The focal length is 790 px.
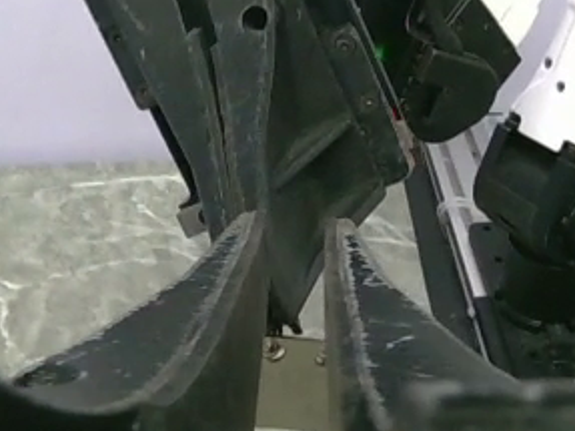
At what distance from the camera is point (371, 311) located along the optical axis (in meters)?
0.098

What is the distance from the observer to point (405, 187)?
2.388ft

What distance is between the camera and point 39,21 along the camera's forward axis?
0.747 metres

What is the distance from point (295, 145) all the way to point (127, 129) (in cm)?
62.9

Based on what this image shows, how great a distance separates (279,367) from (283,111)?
0.073 meters

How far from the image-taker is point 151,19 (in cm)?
21.2

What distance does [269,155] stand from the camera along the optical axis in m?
0.191

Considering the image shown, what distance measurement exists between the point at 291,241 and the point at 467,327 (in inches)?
16.39

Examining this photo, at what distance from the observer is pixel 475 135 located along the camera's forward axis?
2.531 ft

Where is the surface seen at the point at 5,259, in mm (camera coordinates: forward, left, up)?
(660, 231, -35)

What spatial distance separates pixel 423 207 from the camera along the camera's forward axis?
2.285 feet

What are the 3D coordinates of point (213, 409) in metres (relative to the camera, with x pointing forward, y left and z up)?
(0.086, 0.008, -0.021)

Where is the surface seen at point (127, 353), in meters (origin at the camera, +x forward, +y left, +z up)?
(0.085, 0.017, -0.014)

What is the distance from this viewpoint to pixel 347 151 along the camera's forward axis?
23.1 cm

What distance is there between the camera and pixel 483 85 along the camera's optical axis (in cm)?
34.3
